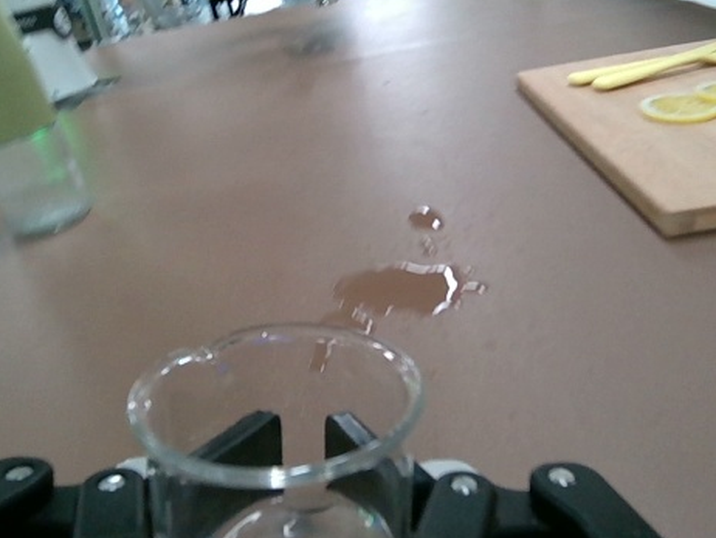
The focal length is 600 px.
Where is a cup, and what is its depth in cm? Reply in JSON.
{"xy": [271, 430], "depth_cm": 14.6}
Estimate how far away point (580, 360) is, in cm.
26.6
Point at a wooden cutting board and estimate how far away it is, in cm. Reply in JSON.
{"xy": [715, 174], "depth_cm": 35.9}
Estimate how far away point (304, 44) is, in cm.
106.6
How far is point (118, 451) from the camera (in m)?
0.267
